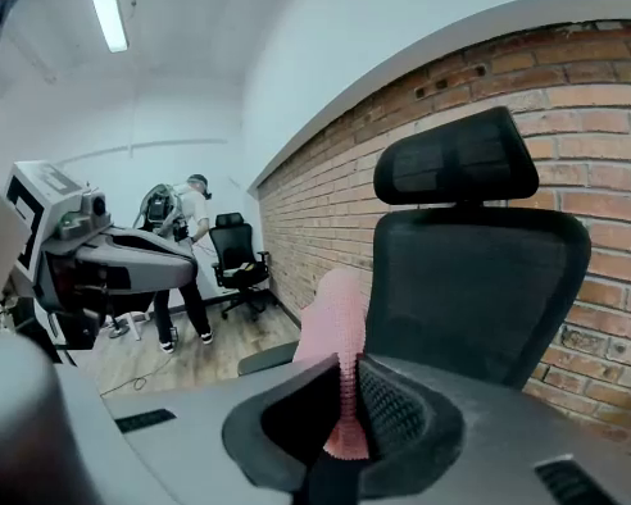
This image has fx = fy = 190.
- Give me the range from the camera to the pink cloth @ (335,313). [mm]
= 105
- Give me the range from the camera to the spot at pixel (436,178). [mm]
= 341
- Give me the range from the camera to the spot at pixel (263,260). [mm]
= 2379
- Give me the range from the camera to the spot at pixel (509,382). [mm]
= 198
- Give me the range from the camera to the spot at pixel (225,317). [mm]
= 2192
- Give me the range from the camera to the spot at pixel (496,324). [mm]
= 251
